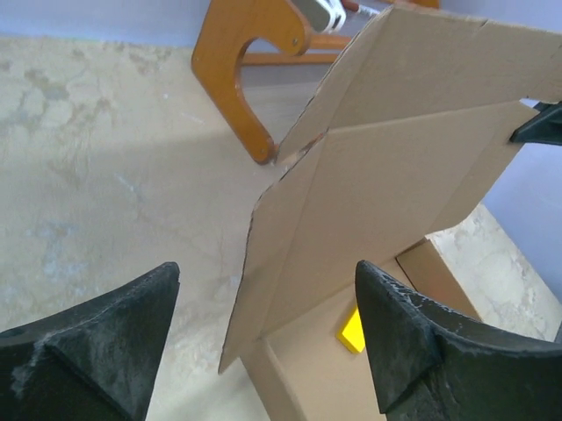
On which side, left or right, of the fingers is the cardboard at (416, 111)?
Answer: right
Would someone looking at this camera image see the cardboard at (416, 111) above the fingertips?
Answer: yes
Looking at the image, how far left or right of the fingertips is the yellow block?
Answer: right: 78 mm
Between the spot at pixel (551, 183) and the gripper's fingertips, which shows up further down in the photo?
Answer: the gripper's fingertips
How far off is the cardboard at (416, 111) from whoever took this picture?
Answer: 193 mm
